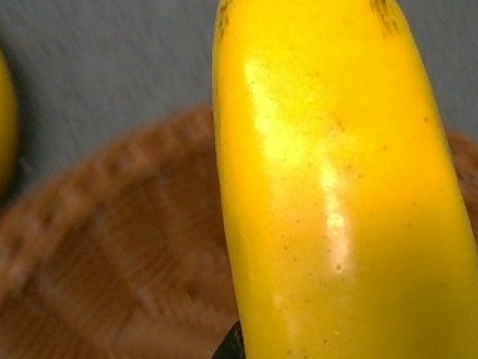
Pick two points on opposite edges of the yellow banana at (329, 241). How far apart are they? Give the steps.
Actual size: about 3.4 cm
Edge pixels: (229, 252), (470, 226)
Apparent size = sqrt((470 - 229)^2 + (252 - 226)^2) = 242 px
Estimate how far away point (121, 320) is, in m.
0.23
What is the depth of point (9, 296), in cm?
17.4
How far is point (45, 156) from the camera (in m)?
0.26
